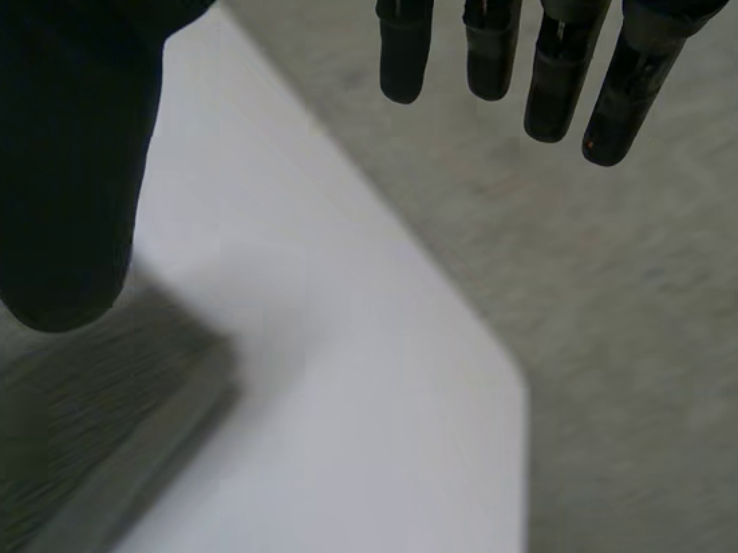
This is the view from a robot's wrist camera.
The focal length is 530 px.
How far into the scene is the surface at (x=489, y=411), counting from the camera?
55.5 cm
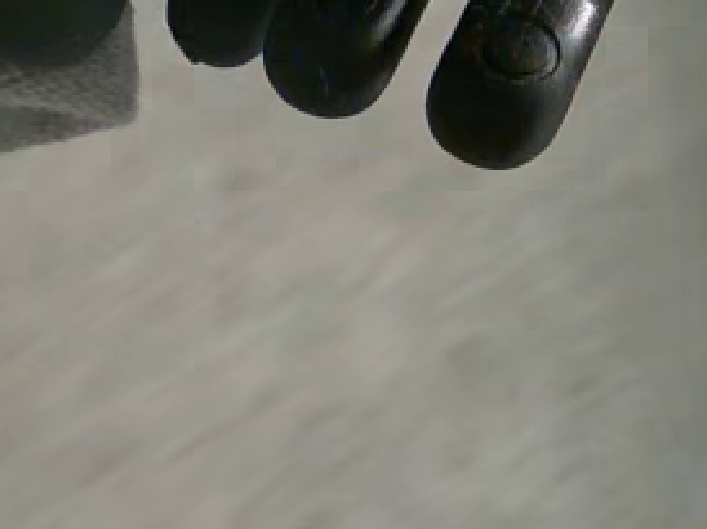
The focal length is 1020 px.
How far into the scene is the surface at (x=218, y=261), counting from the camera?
64.8 cm
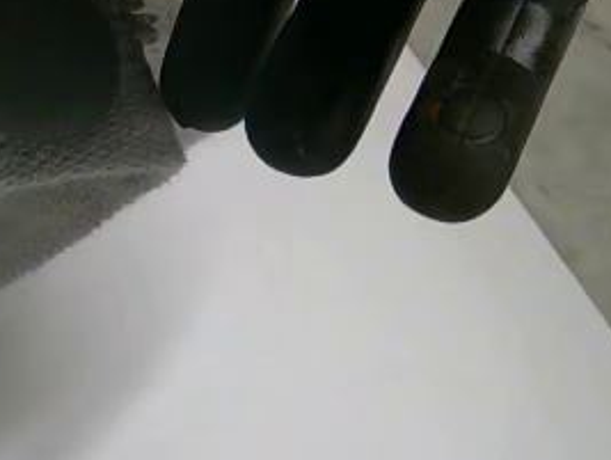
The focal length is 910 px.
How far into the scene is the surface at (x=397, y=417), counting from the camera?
37.2 cm
